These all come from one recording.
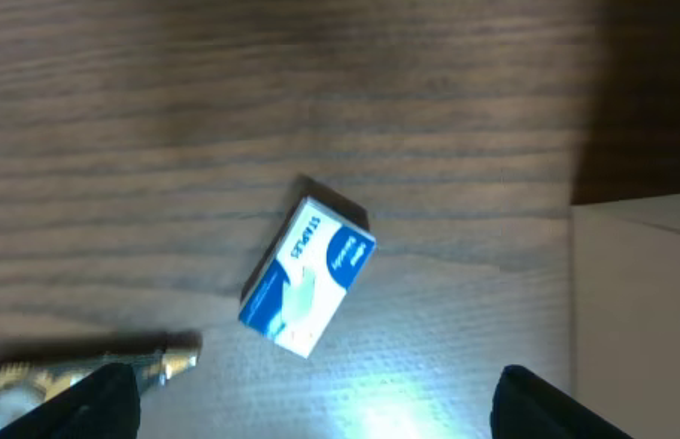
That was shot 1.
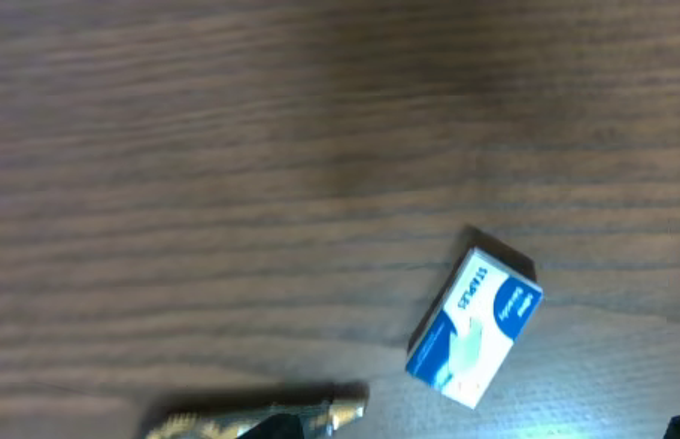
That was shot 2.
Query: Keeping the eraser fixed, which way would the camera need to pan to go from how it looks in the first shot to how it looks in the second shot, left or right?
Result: left
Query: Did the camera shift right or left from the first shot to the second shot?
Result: left
